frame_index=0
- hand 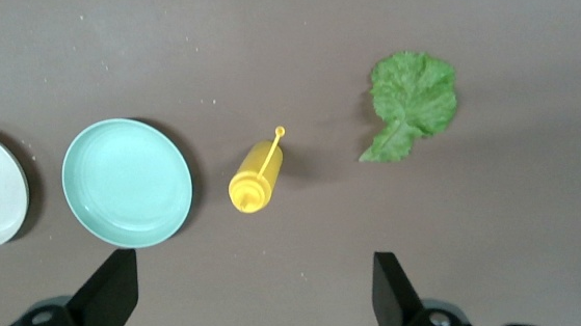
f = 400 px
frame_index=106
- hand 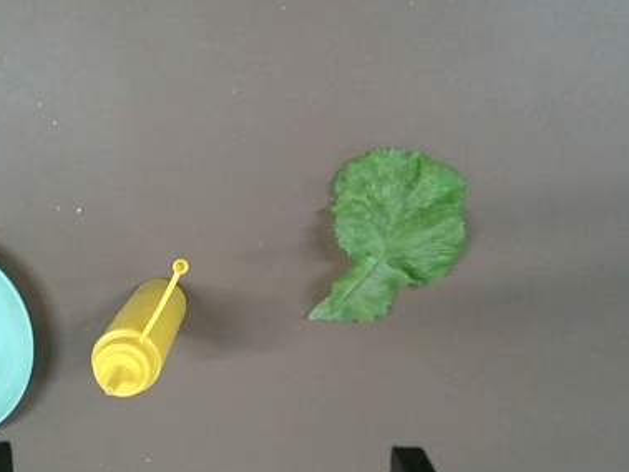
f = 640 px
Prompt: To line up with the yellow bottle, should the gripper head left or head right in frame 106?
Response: left

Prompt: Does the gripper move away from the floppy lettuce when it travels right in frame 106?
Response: no

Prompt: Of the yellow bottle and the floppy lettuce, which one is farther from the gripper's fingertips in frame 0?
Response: the floppy lettuce

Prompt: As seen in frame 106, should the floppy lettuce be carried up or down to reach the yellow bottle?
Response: down

